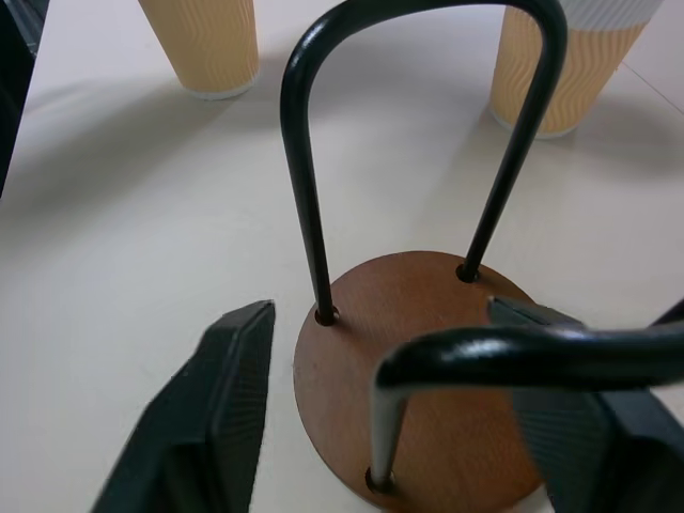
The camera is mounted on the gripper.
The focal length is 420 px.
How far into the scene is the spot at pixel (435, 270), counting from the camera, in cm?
18.4

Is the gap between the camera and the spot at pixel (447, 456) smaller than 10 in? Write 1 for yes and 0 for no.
1

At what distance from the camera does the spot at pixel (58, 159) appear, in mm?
250

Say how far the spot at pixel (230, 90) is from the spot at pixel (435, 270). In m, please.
0.185

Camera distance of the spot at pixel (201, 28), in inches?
9.4

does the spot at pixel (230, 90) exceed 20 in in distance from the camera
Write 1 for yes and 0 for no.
0

